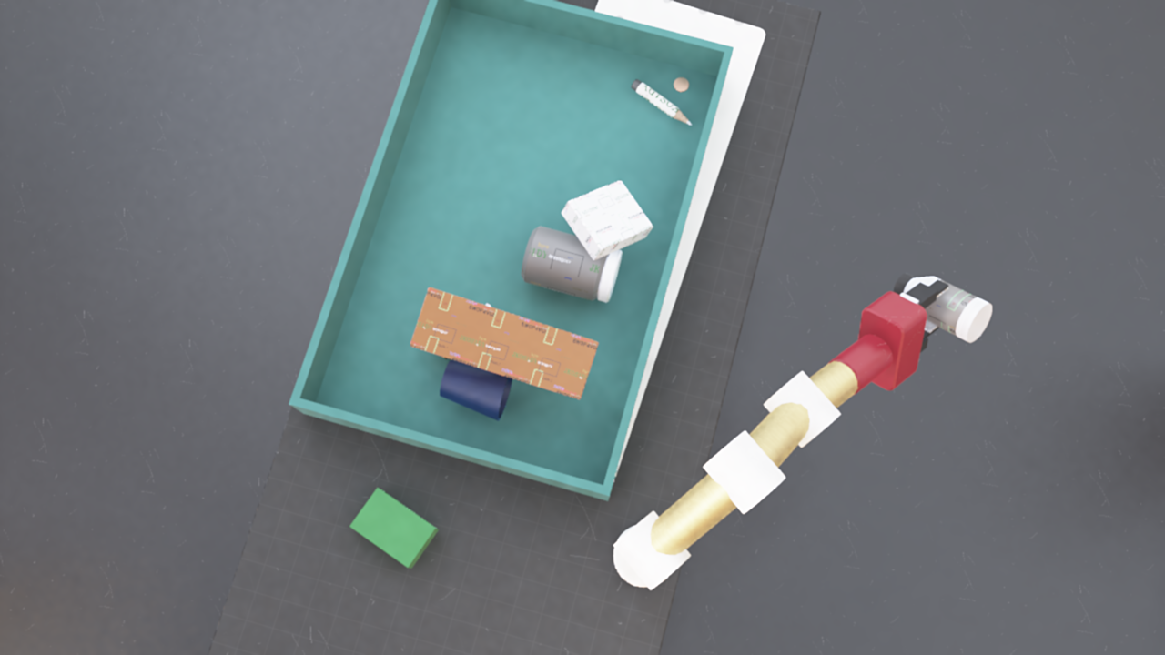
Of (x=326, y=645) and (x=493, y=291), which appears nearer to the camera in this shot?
(x=326, y=645)

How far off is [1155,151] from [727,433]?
3.290ft

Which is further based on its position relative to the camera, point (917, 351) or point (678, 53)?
point (678, 53)

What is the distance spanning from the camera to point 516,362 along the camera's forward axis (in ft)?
4.34

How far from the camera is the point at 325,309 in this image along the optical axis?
1.40m

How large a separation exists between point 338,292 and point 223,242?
85.4cm

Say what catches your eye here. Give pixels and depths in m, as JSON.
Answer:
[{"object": "box", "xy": [606, 219], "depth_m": 1.406}]

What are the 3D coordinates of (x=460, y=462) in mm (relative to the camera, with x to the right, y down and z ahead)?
(-153, 169, 1433)

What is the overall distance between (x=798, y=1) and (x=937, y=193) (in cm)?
47.5

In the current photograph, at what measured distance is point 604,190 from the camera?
1426 millimetres

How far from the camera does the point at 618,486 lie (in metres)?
1.43

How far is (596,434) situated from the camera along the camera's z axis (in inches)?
56.54

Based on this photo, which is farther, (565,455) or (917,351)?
(565,455)

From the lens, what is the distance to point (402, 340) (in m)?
1.47

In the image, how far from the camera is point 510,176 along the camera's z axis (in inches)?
59.66

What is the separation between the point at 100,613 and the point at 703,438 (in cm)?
121.0

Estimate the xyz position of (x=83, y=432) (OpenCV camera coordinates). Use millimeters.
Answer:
(-911, 192, 2087)

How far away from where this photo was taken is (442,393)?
1.40 m
